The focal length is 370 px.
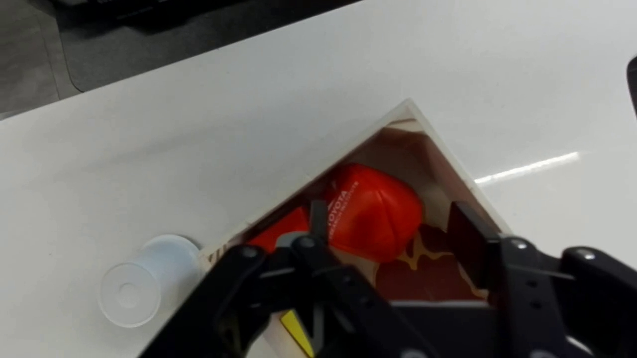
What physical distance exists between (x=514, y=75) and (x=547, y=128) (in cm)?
3.9

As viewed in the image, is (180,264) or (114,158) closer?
(180,264)

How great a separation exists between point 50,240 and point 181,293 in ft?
0.378

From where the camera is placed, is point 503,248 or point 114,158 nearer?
point 503,248

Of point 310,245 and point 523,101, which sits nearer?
point 310,245

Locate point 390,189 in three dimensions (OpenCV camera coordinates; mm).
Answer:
(36, 5, 186)

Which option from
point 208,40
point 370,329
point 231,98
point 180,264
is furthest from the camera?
point 208,40

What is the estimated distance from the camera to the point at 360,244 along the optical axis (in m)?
0.182

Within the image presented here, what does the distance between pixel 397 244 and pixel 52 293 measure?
240 millimetres

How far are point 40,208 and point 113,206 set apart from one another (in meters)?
0.054

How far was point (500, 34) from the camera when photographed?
23.1 cm

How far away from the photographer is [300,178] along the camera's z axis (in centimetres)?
23.6

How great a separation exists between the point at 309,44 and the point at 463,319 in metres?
0.200

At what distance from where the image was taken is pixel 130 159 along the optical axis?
0.251 meters

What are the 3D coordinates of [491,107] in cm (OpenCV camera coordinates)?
(10.8, -4.7, 23.1)

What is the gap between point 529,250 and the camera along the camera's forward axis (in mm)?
119

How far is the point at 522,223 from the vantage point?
0.750 feet

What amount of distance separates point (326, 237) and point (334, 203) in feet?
0.175

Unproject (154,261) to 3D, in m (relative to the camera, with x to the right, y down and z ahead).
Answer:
(-0.094, 0.046, 0.206)

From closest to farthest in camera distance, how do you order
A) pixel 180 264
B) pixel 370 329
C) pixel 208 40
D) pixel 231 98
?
1. pixel 370 329
2. pixel 180 264
3. pixel 231 98
4. pixel 208 40

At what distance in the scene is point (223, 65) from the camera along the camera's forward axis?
24.7cm

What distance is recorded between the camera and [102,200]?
0.252 metres

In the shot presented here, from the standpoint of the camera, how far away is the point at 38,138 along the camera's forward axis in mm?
258
